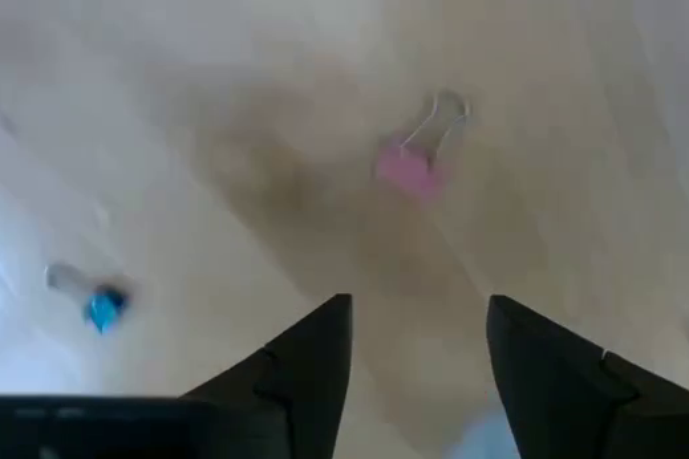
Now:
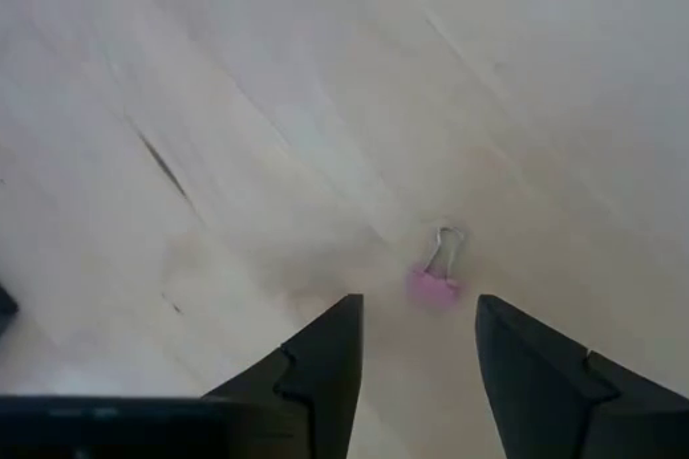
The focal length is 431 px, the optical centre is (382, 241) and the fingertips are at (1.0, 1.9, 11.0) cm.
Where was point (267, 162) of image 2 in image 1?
out of view
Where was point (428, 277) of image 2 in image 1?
[406, 154]
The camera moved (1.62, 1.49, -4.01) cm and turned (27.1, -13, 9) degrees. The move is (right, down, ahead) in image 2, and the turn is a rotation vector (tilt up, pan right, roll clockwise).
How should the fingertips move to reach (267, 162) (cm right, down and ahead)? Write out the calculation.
Same point in image 1: out of view, so can't triangulate
Depth: about 15.4 cm
Right of the camera = (x - centre x) * depth / focal length = (267 - 382) * 15.4 / 431 = -4.1 cm
Down from the camera = (y - centre y) * depth / focal length = (162 - 241) * 15.4 / 431 = -2.8 cm
Offset = (right, down, depth) - fingertips = (-4.1, -2.8, 15.4) - (1.0, 1.9, 11.0) = (-5.1, -4.7, 4.4) cm
If I closed now, would that point be between the fingertips? no
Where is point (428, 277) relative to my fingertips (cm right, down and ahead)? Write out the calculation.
Same point in image 1: (406, 154)
Lens distortion: small
Corrected for the turn = (406, 154) rotated by (-27.1, 13, -9) degrees = (512, 352)
Shift in x = 512 - 428 = 84 px
Pixels from centre = 512 - 382 = 130 px
Depth = (focal length * move right - pixels from centre * move ahead) / shift = (431 * 1.62 - 130 * (-4.01)) / 84 = (698.22 - (-521.3)) / 84 = 1219.52 / 84 = 14.5 cm
Right of the camera = (x - centre x) * depth / focal length = (428 - 382) * 14.5 / 431 = 1.5 cm
Down from the camera = (y - centre y) * depth / focal length = (277 - 241) * 14.5 / 431 = 1.2 cm
Offset = (right, down, depth) - fingertips = (1.5, 1.2, 14.5) - (1.0, 1.9, 11.0) = (0.5, -0.7, 3.5) cm
If I closed now, would that point be between the fingertips? no
